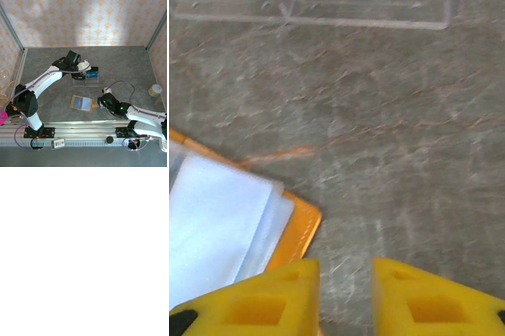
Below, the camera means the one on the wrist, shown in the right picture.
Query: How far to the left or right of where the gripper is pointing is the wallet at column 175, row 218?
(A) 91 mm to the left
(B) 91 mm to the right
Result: A
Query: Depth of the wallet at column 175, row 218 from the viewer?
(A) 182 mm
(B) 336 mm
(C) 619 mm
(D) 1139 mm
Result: A
